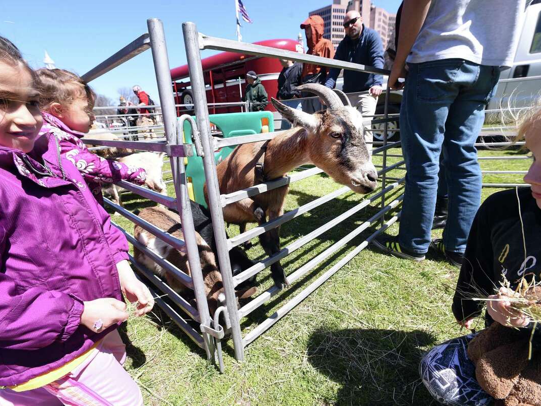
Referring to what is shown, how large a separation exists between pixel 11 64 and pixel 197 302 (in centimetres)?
143

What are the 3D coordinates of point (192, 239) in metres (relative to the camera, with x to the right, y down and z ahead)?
(-0.46, 0.21, 1.62)

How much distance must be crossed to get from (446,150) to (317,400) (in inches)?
97.4

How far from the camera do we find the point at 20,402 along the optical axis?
4.23 ft

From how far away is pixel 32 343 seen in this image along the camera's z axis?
3.09 ft

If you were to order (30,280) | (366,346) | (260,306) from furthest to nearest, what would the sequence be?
(260,306)
(366,346)
(30,280)

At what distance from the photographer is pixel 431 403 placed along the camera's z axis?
62.9 inches

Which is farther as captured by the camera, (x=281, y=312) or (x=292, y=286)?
(x=292, y=286)

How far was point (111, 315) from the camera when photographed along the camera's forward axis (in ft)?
3.76

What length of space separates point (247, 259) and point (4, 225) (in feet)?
5.46

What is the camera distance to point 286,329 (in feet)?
7.34

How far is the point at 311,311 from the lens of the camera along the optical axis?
2414mm

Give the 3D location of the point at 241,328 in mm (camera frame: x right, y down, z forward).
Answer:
(-246, 1043, 2293)

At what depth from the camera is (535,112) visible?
105cm

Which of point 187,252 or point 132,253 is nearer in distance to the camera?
point 187,252

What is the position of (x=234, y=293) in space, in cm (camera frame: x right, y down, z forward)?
(-23, 58, 176)

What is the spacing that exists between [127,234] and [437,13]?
3.33m

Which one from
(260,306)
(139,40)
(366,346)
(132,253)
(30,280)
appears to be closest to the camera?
(30,280)

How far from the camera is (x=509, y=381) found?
1.04 meters

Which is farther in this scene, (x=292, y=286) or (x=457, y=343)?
(x=292, y=286)

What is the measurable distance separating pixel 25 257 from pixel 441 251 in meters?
3.46

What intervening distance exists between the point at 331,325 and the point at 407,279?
101 cm

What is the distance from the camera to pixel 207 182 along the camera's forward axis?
1.52 metres
